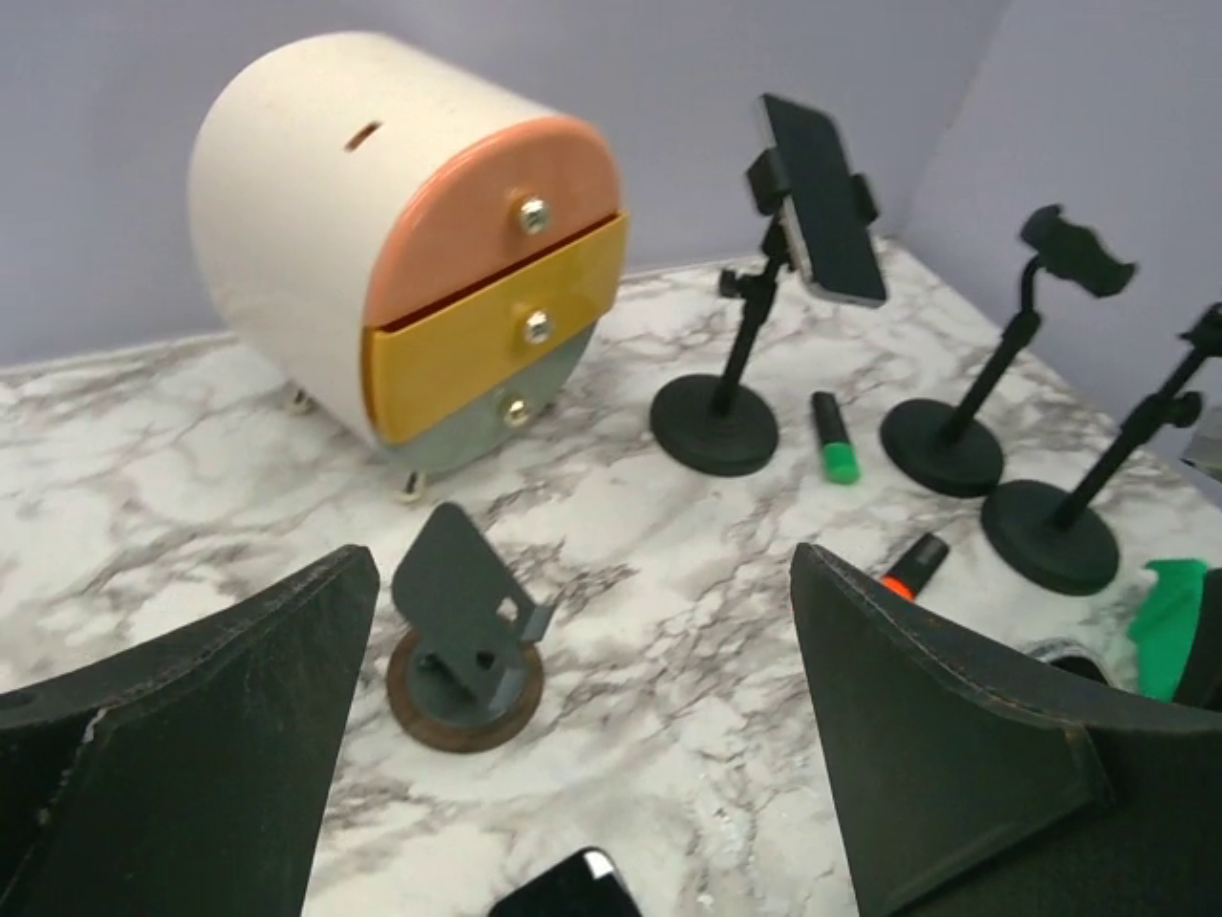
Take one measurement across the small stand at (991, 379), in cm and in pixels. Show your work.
Actual size ≈ 22.7 cm
Edges: (918, 483), (1096, 235)
Size in pixels = √((1096 - 918)² + (483 - 235)²) = 305 px
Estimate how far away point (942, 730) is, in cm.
8.2
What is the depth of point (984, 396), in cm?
61.8
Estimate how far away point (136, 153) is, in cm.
50.7
